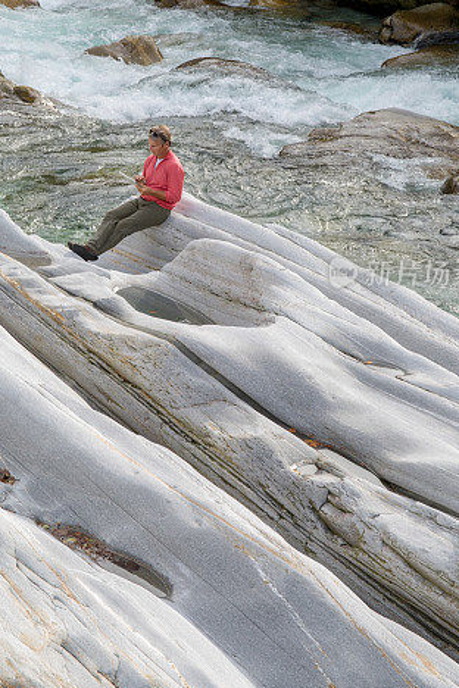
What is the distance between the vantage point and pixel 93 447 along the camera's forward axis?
486cm

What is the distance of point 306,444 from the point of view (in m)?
5.35

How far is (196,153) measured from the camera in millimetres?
13814

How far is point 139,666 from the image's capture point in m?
3.80

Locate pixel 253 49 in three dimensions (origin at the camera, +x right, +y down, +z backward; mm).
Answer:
(532, -6341, -19485)

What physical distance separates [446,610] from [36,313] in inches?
122

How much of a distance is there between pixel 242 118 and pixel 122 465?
38.4ft

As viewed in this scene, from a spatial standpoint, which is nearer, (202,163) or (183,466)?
(183,466)

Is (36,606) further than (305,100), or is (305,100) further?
(305,100)

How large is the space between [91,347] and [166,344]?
49cm

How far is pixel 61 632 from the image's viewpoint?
3725 millimetres

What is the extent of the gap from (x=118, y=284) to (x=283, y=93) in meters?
10.8

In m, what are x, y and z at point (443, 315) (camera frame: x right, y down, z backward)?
(1.71, -0.24, -7.52)

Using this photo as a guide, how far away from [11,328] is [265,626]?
270cm

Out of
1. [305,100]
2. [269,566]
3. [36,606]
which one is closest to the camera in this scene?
[36,606]

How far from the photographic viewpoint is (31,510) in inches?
183

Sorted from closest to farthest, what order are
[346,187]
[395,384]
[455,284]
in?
[395,384] → [455,284] → [346,187]

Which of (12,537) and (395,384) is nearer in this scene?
(12,537)

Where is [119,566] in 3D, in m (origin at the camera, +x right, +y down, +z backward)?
(-0.54, 1.08, -4.56)

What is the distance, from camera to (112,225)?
8.24 m

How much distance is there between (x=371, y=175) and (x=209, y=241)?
684cm

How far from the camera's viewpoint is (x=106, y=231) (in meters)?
8.30

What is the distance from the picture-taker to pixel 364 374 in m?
5.95
